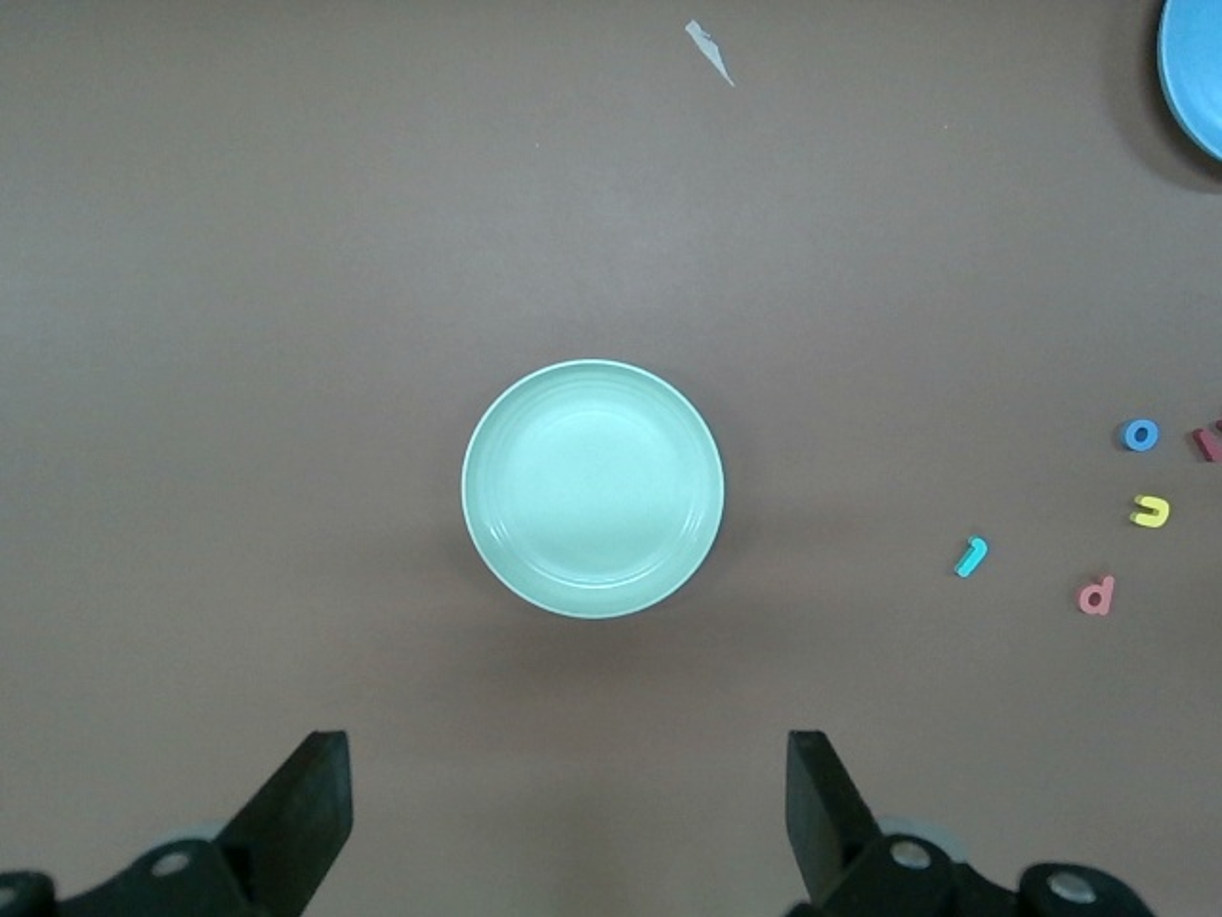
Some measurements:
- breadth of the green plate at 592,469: 7.7 in.
